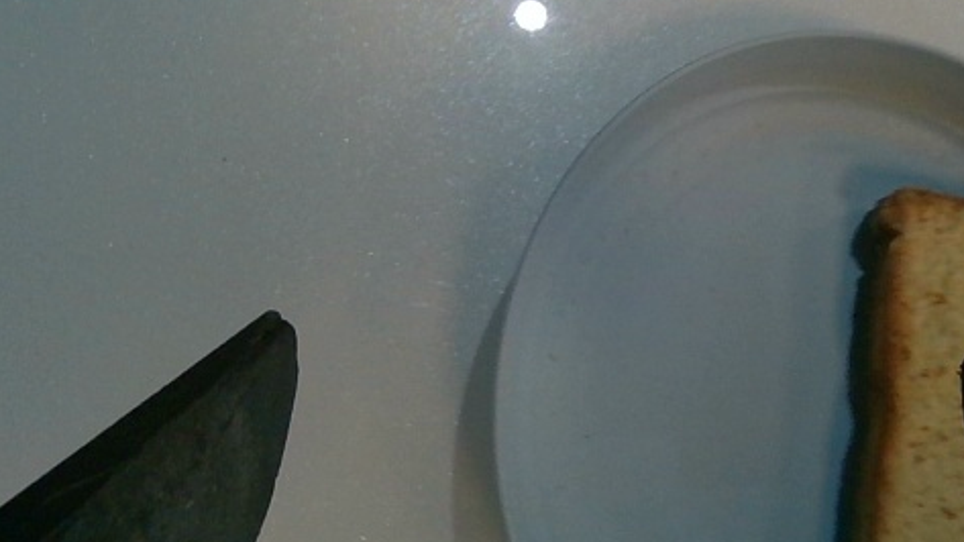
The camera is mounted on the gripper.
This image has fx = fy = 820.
What lateral direction in this image must the bread at pixel column 940, row 430 travel to become aligned with the gripper?
1: left
2: right
1
Select right or left: where is the plate at pixel column 695, row 331 relative to the gripper jaws in the photo?
1: left
2: right
2
Which is it in the photo: is the plate at pixel column 695, row 331 up or down from the bread at pixel column 940, row 430?
1: down
2: up
2
